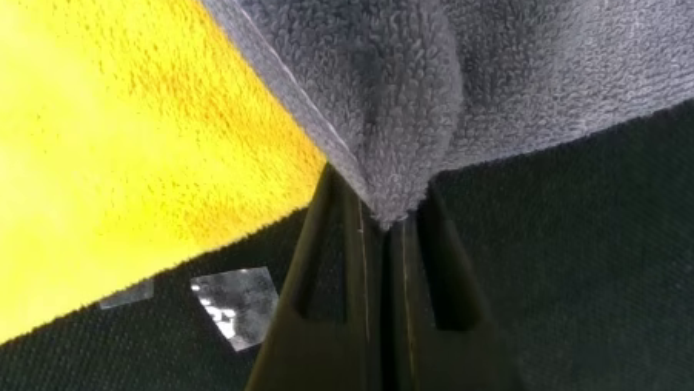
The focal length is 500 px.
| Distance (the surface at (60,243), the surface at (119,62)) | 4.3cm |
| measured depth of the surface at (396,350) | 7.5cm |
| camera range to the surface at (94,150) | 10.5cm |
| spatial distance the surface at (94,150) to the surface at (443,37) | 7.8cm |
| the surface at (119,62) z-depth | 10.2cm |
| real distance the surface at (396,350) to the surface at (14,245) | 8.8cm |
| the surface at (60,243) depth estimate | 10.8cm |
